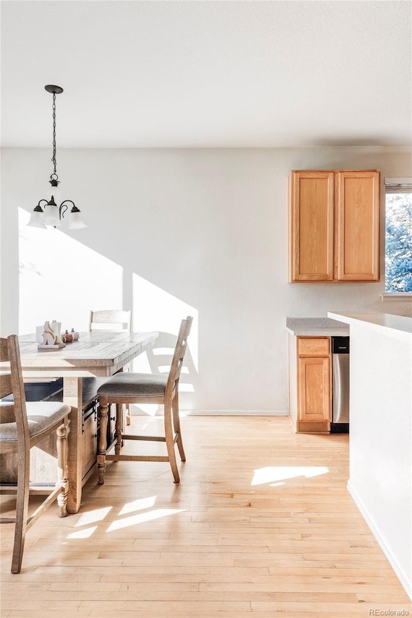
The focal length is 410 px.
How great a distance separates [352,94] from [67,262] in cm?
290

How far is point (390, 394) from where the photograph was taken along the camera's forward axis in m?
1.82

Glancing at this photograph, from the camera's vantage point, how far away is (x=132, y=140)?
3.85 metres

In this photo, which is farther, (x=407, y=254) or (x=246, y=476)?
(x=407, y=254)

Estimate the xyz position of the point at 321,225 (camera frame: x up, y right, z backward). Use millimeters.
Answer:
(763, 1053, -3744)

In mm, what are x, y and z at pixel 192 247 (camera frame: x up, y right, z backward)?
(606, -137, -4070)

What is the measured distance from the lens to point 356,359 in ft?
7.73

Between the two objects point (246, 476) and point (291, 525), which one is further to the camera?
point (246, 476)

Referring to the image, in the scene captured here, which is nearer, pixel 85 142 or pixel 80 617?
pixel 80 617

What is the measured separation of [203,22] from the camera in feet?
7.04

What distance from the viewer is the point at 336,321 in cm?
406

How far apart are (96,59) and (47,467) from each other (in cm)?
239

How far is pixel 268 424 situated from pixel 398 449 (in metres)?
2.13

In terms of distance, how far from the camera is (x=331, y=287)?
4.06 metres

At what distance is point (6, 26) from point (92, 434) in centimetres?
233

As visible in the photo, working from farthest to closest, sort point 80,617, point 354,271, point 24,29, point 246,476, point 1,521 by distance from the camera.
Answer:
point 354,271, point 246,476, point 24,29, point 1,521, point 80,617

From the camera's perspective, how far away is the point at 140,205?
160 inches

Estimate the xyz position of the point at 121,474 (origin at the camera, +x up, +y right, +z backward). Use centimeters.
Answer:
(-108, -55, -267)

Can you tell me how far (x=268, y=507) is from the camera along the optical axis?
7.40ft

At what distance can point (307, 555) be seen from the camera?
1831 millimetres

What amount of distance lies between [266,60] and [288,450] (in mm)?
2665

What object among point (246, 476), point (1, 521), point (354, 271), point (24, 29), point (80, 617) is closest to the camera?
point (80, 617)

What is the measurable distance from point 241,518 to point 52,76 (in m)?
2.93
